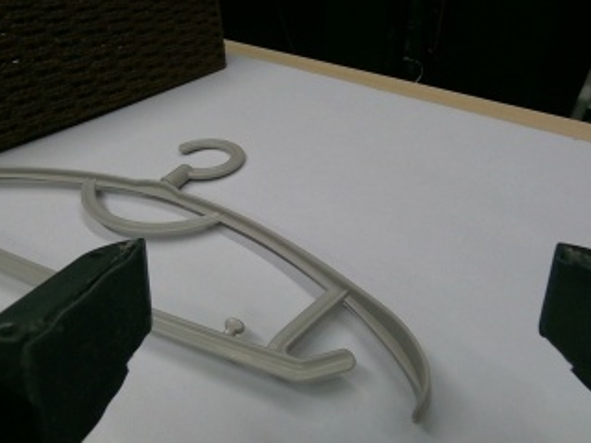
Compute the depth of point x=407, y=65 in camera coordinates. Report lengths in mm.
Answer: 1651 mm
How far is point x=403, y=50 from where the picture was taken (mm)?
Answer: 1648 mm
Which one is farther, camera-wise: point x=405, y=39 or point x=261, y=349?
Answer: Point x=405, y=39
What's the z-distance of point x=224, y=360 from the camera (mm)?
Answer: 195 mm
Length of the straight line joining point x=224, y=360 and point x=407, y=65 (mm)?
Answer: 1697 mm
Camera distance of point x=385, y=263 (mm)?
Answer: 242 mm
